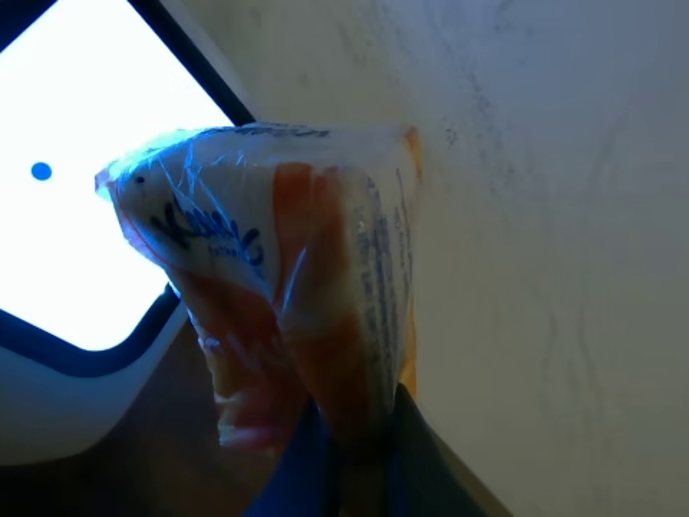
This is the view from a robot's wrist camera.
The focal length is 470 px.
So how far is the spot at 292,412 from the spot at 276,78?
[1] 6.8 cm
[2] 46.2 cm
[3] 12.8 cm
[4] 24.3 cm
Answer:
3
Can you tell how far the spot at 29,372 is from the camera?
[1] 18.8 cm
[2] 6.0 cm
[3] 10.6 cm
[4] 33.2 cm
Answer:
3
Which would the camera see as farther away: the spot at 616,329 or the spot at 276,78?
[1] the spot at 276,78
[2] the spot at 616,329
Answer:
2
How far off is the spot at 292,412 from whoever took this picture?
[1] 5.5 cm
[2] 10.1 cm
Answer:
2
